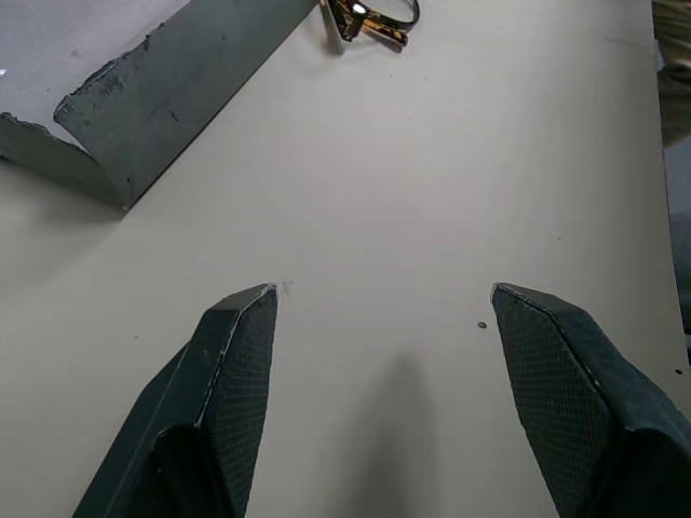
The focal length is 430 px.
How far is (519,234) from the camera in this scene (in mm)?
151

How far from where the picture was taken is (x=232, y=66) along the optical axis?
177 millimetres

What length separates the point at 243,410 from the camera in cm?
7.4

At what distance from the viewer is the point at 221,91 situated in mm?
177

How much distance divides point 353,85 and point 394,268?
9.6cm

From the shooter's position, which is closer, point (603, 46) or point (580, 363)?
point (580, 363)

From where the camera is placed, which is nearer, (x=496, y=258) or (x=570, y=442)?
(x=570, y=442)

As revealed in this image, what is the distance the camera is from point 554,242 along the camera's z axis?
0.15 m

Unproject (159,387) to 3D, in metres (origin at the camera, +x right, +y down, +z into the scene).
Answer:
(-0.028, 0.019, 0.064)

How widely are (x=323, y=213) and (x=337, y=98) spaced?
64 mm

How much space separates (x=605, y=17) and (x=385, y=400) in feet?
0.78

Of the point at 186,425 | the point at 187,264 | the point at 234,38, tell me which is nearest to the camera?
the point at 186,425

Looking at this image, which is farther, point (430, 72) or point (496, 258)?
point (430, 72)

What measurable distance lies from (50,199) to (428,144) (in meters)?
0.15

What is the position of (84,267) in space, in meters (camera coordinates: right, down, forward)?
(-0.088, 0.001, 0.144)

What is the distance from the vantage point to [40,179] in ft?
0.53

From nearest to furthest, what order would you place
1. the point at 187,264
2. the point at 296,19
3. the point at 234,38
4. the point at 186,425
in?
the point at 186,425
the point at 187,264
the point at 234,38
the point at 296,19

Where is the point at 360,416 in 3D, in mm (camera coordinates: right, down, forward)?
(4, 42, 117)

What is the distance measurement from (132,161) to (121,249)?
0.100 ft

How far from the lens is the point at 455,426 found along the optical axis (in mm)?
116

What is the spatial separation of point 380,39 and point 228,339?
0.617 feet

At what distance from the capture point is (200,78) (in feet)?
0.53

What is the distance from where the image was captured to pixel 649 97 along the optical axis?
0.633 feet
